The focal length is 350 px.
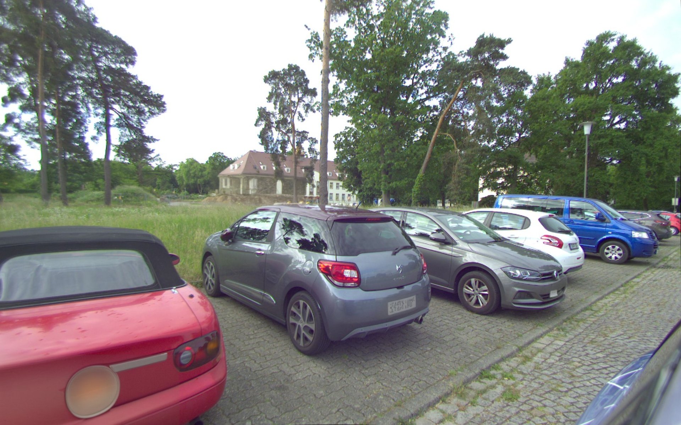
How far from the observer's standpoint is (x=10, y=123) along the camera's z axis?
3880 centimetres

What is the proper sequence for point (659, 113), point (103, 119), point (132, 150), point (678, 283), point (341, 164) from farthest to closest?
point (341, 164) > point (659, 113) > point (132, 150) > point (103, 119) > point (678, 283)

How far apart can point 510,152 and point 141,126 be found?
45.0 metres

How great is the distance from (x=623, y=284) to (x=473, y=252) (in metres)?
4.63

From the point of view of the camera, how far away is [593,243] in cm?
1087

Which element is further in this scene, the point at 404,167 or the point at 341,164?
the point at 341,164

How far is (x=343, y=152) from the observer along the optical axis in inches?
2785

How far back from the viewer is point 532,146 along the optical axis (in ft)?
158

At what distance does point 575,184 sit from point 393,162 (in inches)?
1319

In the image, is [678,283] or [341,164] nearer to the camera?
[678,283]

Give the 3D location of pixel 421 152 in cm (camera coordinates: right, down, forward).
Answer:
(1059, -660, 4329)

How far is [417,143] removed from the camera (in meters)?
43.0

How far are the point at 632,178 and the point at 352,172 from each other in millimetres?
44036

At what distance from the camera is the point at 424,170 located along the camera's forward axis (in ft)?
135

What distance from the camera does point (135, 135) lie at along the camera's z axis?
4082 centimetres

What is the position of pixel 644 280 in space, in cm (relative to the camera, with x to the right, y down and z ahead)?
(694, 157, 792)

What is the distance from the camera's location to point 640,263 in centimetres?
1022

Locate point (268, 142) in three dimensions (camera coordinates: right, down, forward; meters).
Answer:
(-10.34, -9.81, 54.15)

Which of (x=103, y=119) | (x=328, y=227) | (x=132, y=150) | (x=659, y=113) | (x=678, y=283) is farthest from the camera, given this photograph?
(x=659, y=113)

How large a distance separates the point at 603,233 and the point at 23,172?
104 meters

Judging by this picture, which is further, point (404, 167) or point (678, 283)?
point (404, 167)

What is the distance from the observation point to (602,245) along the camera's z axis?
1091 centimetres

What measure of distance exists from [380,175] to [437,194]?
116ft
